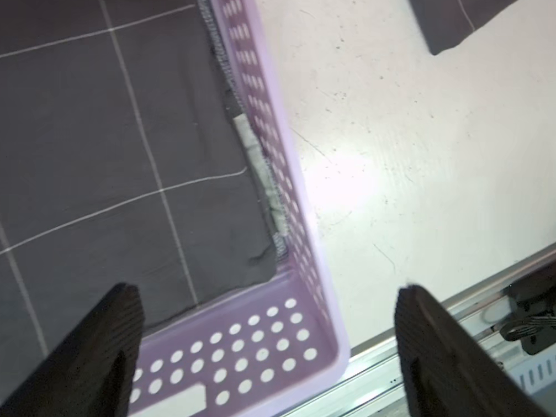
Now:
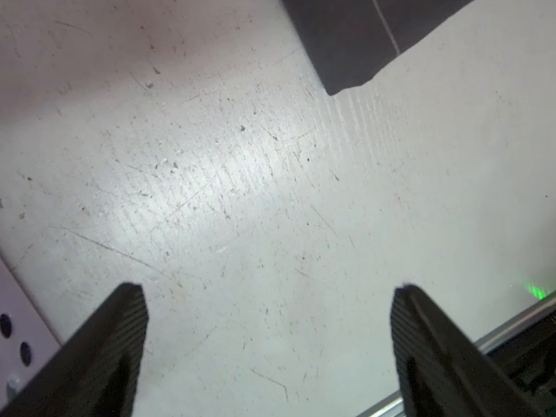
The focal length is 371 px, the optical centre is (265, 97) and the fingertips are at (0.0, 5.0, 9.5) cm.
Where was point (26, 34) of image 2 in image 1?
[286, 15]
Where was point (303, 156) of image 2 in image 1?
[413, 99]
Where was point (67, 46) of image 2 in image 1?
[303, 22]
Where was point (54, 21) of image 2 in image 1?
[299, 9]
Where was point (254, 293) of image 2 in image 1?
[379, 185]
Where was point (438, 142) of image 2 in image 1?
[494, 97]
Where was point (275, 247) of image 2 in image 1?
[393, 158]
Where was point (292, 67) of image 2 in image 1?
[411, 43]
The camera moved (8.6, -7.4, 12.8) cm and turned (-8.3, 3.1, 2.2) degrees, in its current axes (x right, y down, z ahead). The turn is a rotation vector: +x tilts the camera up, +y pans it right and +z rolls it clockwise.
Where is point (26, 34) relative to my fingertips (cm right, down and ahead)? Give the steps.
In image 1: (286, 15)
Lens distortion: small
With the camera's turn undone = (286, 15) rotated by (8.3, -3.1, -2.2) degrees = (262, -44)
Shift in x = 262 - 26 = 236 px
Pixels from centre = 262 - 265 = -3 px
Depth = (focal length * move right - pixels from centre * move ahead) / shift = (371 * 8.6 - (-3) * 12.8) / 236 = (3190.6 - (-38.4)) / 236 = 3229 / 236 = 13.7 cm
Right of the camera = (x - centre x) * depth / focal length = (26 - 265) * 13.7 / 371 = -8.8 cm
Down from the camera = (y - centre y) * depth / focal length = (34 - 97) * 13.7 / 371 = -2.3 cm
Offset = (right, down, depth) - fingertips = (-8.8, -2.3, 13.7) - (0.0, 5.0, 9.5) = (-8.8, -7.3, 4.2) cm
Would the fingertips close on that exact spot? no
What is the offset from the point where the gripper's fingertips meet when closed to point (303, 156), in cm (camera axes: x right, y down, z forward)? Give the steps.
In image 1: (413, 99)
Lens distortion: small
With the camera's turn undone = (413, 99) rotated by (8.3, -3.1, -2.2) degrees = (391, 40)
Shift in y = 40 - 156 = -116 px
Pixels from centre = 40 - 97 = -57 px
Depth = (focal length * move down - pixels from centre * move ahead) / shift = (371 * (-7.4) - (-57) * 12.8) / (-116) = (-2745.4 - (-729.6)) / (-116) = -2015.8 / (-116) = 17.4 cm
Right of the camera ≈ 1.8 cm
Down from the camera ≈ 2.6 cm
Offset = (right, down, depth) - fingertips = (1.8, 2.6, 17.4) - (0.0, 5.0, 9.5) = (1.8, -2.4, 7.9) cm
Would the fingertips close on that exact spot? no
